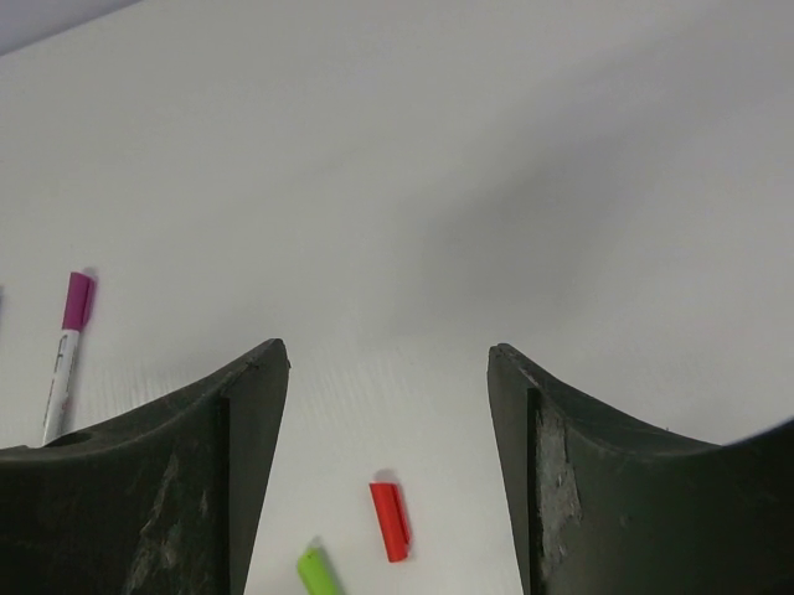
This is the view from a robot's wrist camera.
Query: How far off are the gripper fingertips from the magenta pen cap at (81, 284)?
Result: 291 millimeters.
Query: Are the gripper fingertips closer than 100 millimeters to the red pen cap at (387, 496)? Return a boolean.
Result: False
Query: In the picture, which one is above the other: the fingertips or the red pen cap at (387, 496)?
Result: The fingertips.
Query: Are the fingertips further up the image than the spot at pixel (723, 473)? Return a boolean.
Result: True.
